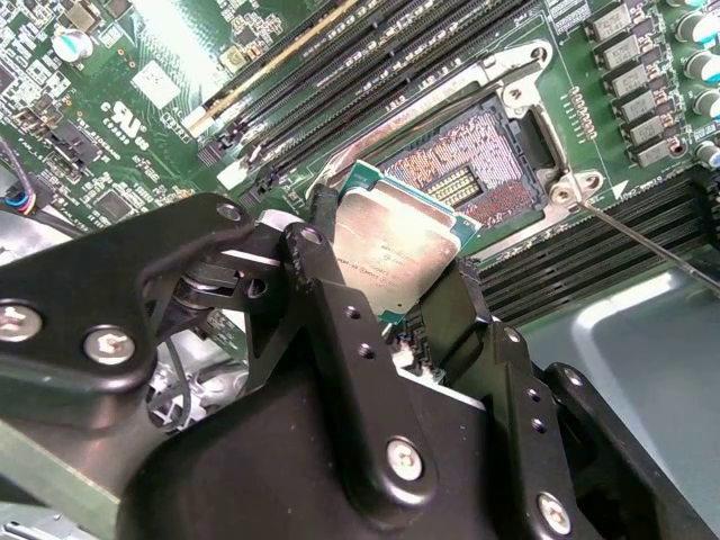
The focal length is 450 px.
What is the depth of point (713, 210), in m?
0.168
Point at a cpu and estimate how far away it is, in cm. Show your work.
Location: (396, 239)
Edges: (336, 217), (439, 275)
Size in pixels = √((439 − 336)² + (275 − 217)²) = 118 px
Real size ≈ 4.0 cm
Distance = focal length × real size ÷ size in pixels = 450 × 4.0 ÷ 118 = 15.3 cm
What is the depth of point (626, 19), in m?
0.137
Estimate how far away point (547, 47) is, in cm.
14.7
